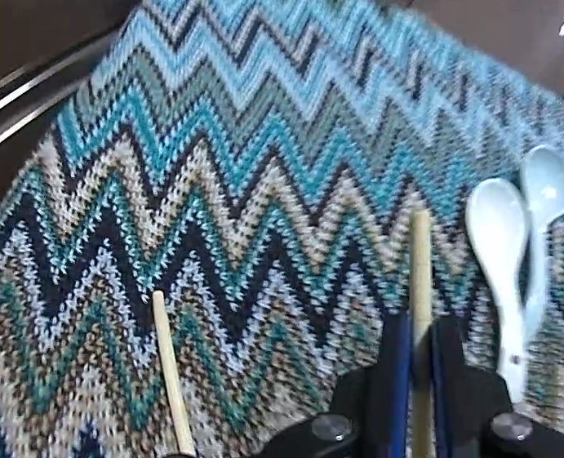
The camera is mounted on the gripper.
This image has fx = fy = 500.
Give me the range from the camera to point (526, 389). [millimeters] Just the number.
238
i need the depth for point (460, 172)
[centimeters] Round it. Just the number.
31
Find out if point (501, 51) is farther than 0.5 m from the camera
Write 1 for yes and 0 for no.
1
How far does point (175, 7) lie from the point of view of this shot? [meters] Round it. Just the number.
0.31
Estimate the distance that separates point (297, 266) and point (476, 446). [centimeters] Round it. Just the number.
16
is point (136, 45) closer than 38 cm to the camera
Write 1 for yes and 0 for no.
1
